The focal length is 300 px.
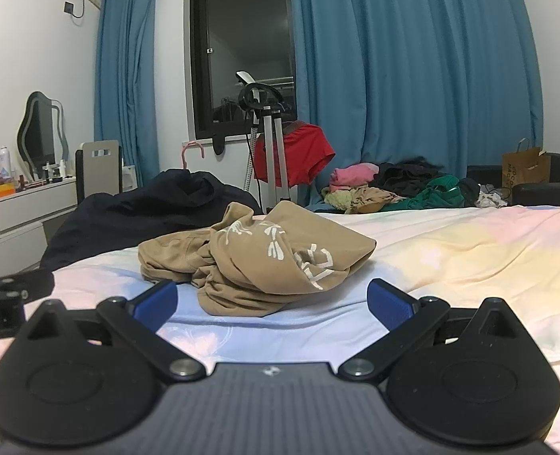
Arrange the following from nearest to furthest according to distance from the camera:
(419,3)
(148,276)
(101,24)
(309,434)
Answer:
(309,434) < (148,276) < (419,3) < (101,24)

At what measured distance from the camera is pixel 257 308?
32.4cm

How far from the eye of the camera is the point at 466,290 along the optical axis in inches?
13.36

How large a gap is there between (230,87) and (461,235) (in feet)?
6.082

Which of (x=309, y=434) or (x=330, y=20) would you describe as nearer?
(x=309, y=434)

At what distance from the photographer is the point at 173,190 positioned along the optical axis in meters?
0.616

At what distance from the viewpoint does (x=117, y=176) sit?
4.916 feet

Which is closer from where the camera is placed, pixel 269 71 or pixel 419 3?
pixel 419 3

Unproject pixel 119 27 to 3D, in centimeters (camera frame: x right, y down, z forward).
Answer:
(-121.7, -150.2, 161.2)

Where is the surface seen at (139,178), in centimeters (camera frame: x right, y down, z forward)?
(-100.8, -34.7, 192.8)

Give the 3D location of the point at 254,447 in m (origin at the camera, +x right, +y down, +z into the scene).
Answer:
(-0.004, 0.038, 0.040)

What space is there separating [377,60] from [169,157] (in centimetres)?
152.2

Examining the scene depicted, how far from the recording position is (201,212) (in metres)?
0.648

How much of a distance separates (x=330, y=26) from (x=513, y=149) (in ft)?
4.653

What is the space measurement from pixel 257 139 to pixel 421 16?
50.56 inches

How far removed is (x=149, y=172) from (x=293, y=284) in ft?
6.389

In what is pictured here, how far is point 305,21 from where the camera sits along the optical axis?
1.428 m

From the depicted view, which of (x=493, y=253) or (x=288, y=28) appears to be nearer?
(x=493, y=253)

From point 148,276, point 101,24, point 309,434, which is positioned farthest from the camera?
point 101,24

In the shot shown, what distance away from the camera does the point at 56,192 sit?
3.705 ft

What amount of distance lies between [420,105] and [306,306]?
1.614m

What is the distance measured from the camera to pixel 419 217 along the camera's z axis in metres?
0.600

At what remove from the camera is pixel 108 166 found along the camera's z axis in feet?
4.608
